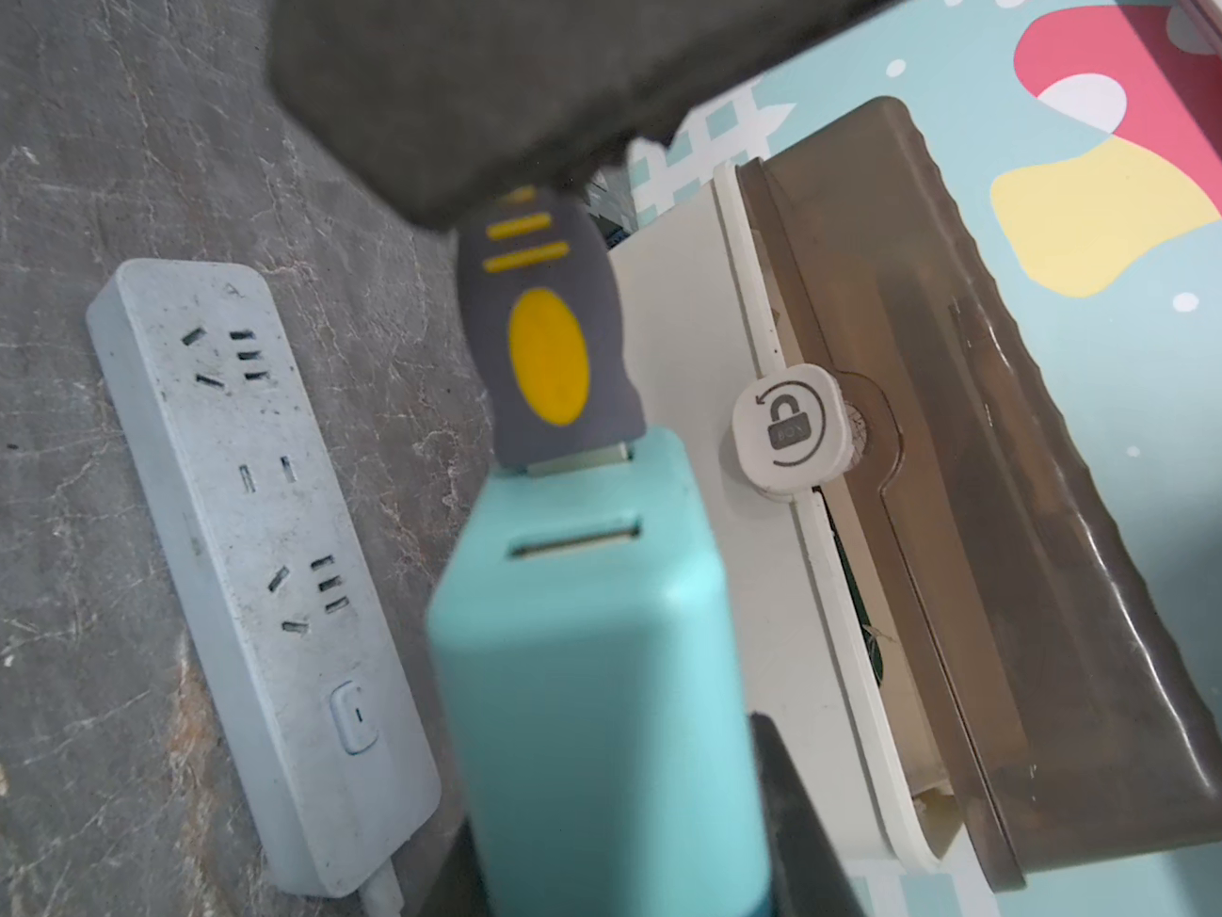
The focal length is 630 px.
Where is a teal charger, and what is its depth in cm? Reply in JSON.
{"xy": [582, 633], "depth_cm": 4.9}
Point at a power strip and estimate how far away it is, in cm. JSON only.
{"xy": [186, 330], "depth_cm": 18.2}
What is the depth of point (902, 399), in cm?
27.2
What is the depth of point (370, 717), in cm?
18.7
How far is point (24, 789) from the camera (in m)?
0.145
